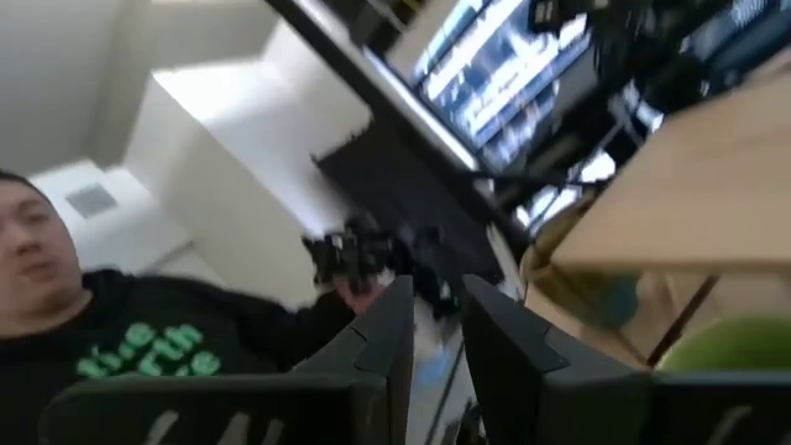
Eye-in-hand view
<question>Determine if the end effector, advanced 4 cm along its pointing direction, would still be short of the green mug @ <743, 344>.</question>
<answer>Yes.</answer>
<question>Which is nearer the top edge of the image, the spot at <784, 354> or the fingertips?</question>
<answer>The fingertips.</answer>
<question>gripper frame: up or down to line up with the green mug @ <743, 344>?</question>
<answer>down</answer>
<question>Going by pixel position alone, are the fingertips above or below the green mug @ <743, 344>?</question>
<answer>Above.</answer>
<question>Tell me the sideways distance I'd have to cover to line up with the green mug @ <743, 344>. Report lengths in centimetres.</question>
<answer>right 18.0</answer>
